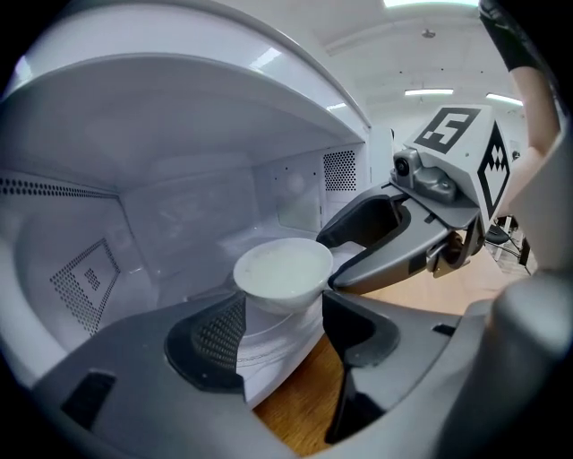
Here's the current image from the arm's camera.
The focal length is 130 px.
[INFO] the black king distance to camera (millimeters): Not in the image.
